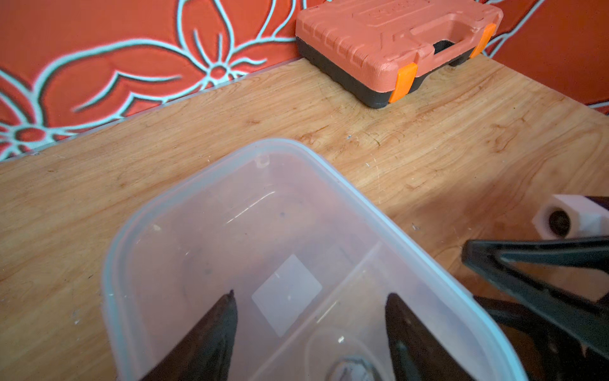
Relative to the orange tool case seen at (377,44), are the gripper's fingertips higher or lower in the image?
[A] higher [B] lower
[B] lower

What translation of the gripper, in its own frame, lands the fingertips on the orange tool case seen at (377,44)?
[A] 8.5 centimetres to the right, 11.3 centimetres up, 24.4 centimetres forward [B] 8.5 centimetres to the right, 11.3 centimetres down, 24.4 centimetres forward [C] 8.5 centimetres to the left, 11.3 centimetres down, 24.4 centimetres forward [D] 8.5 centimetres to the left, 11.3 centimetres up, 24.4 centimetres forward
[A] 8.5 centimetres to the right, 11.3 centimetres up, 24.4 centimetres forward

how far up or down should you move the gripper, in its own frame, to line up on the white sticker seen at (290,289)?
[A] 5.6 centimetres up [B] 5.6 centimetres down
[B] 5.6 centimetres down

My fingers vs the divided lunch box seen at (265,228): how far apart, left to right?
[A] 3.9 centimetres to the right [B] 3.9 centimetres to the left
[B] 3.9 centimetres to the left

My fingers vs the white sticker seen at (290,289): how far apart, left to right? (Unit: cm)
1.4 centimetres to the left

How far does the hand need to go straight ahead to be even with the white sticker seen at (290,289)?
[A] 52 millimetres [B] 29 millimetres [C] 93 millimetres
[A] 52 millimetres

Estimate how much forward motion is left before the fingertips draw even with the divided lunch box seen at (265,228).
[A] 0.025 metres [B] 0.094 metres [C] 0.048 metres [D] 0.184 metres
[B] 0.094 metres

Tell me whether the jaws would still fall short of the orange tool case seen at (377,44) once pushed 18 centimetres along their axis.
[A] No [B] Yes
[B] Yes

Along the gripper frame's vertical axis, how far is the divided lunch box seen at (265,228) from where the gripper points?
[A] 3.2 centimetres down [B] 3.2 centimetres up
[A] 3.2 centimetres down

